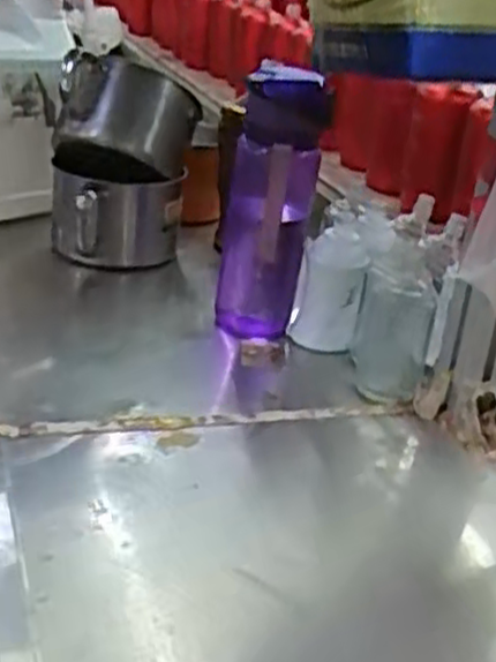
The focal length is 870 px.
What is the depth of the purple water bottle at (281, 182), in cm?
76.1
